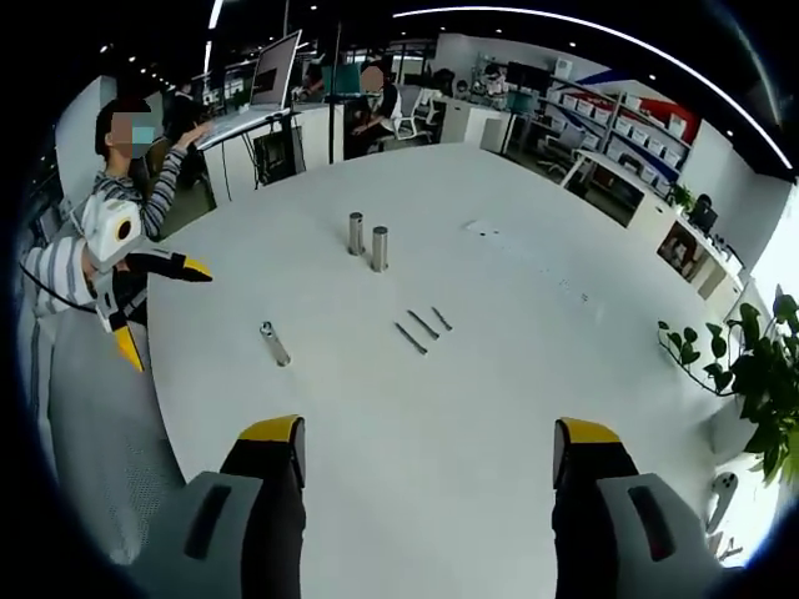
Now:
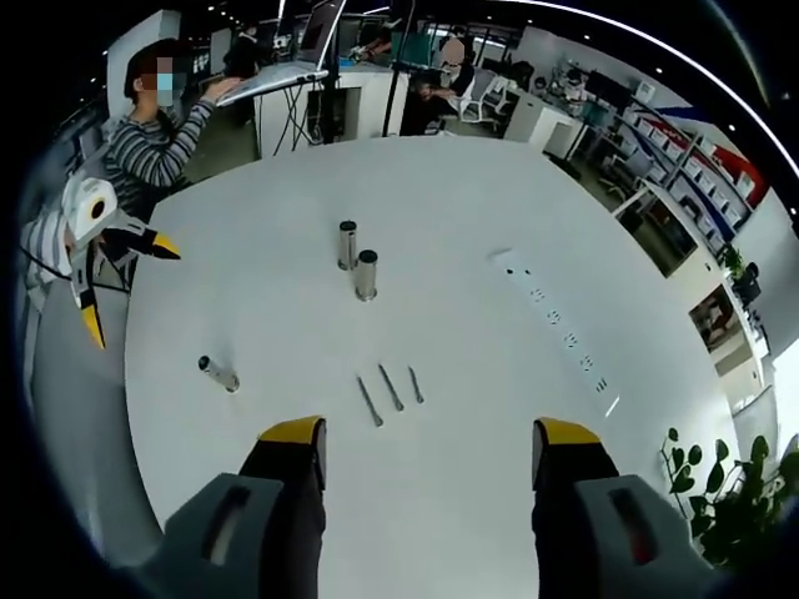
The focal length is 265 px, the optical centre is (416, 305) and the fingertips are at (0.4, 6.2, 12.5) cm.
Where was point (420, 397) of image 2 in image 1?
[449, 327]
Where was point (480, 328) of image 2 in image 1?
[475, 274]
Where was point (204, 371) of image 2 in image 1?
[266, 336]
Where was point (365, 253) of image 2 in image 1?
[377, 229]
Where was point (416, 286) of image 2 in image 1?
[416, 256]
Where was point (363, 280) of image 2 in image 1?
[378, 254]
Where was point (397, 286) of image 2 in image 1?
[403, 260]
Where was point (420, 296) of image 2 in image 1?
[421, 262]
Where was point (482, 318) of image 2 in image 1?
[474, 268]
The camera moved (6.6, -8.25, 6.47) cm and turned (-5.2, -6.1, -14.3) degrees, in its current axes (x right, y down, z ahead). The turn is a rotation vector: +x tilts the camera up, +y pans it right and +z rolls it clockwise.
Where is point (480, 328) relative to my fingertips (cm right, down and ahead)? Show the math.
Match in image 1: (475, 274)
Lens distortion: small
Corrected for the turn = (475, 274) rotated by (5.2, 6.1, 14.3) degrees = (515, 268)
Shift in y = 268 − 328 = -60 px
Pixels from centre = 268 − 305 = -37 px
Depth = (focal length × move down − pixels from centre × move ahead) ÷ shift = (265 × (-8.25) − (-37) × 6.47) ÷ (-60) = (-2186.25 − (-239.39)) ÷ (-60) = -1946.86 ÷ (-60) = 32.4 cm
Right of the camera ≈ 8.0 cm
Down from the camera ≈ 2.9 cm
From the fingertips = (right, down, depth) − fingertips = (8.0, 2.9, 32.4) − (0.4, 6.2, 12.5) = (7.6, -3.3, 19.9) cm
Between the fingers? no
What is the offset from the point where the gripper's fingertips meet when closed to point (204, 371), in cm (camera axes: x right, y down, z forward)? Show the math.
Match in image 1: (266, 336)
Lens distortion: too large to triangulate
Estimated depth ≈ 16.9 cm
Right of the camera ≈ -18.3 cm
Down from the camera ≈ 5.7 cm
From the fingertips = (right, down, depth) − fingertips = (-18.3, 5.7, 16.9) − (0.4, 6.2, 12.5) = (-18.7, -0.5, 4.4) cm
Between the fingers? no
